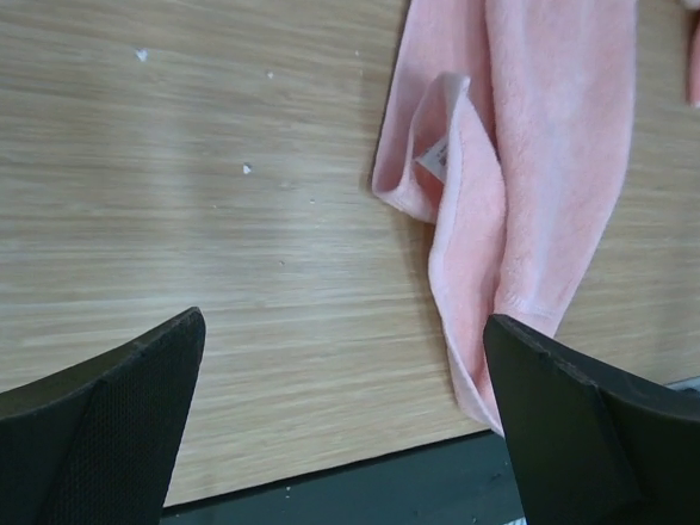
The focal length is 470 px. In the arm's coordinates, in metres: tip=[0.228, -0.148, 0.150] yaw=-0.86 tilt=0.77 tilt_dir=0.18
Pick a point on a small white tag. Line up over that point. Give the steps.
Small white tag: at (432, 158)
Where the gripper would land: (240, 244)
Gap right in the picture ≈ 0.115 m
Gap up in the picture ≈ 0.050 m
Picture right, in the arm's axes = (cos(yaw), sin(yaw)) = (cos(-0.86), sin(-0.86)) = (0.652, -0.758)
Picture up, in the arm's axes = (-sin(yaw), cos(yaw)) = (0.758, 0.652)
Move = gap right × picture right + gap up × picture up = 0.115 × (0.652, -0.758) + 0.050 × (0.758, 0.652) = (0.113, -0.055) m
New position = tip + move = (0.228, -0.148) + (0.113, -0.055) = (0.341, -0.203) m
Distance to move = √(0.113² + (-0.055)²) = 0.126 m
Lined up to begin with (within 0.02 m)? 0.126 ≥ 0.02, so no
